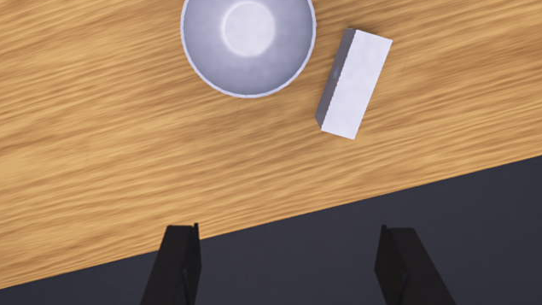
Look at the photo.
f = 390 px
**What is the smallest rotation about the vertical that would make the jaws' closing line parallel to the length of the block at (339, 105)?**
74 deg

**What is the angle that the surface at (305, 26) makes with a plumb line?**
30 deg

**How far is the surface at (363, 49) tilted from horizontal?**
0 deg

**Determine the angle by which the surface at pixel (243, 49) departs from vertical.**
90 deg

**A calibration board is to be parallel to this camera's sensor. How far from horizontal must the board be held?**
20 deg

